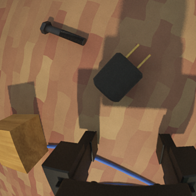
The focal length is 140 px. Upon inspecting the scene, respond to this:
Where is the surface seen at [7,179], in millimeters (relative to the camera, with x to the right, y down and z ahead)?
(-217, 179, 235)

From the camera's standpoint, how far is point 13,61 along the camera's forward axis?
156 millimetres

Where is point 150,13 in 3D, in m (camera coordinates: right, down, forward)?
(0.046, -0.082, 0.107)

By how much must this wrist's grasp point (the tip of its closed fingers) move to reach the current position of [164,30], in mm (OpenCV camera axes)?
(31, -111, -28)

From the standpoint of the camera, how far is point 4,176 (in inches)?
9.34

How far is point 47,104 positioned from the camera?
15.5cm

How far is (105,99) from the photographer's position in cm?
13.6

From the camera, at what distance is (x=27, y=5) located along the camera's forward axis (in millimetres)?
136

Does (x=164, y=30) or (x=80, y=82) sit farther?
(x=80, y=82)

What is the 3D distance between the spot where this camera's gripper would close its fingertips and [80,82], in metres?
0.078

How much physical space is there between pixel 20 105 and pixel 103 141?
118 millimetres

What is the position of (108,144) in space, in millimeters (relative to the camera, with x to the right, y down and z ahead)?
(11, 52, 147)

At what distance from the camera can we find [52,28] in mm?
124

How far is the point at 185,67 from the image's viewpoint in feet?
0.360

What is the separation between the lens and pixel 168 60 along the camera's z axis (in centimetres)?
11.3

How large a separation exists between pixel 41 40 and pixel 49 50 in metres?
0.018

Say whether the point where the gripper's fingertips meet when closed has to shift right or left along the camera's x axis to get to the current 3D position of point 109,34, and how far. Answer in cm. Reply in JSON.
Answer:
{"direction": "left", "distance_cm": 2.0}

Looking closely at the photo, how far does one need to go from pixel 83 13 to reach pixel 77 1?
0.018m

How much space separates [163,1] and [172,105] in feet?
0.346

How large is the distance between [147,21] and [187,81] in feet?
0.227

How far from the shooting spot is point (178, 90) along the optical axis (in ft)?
0.381

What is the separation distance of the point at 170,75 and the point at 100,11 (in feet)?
0.305
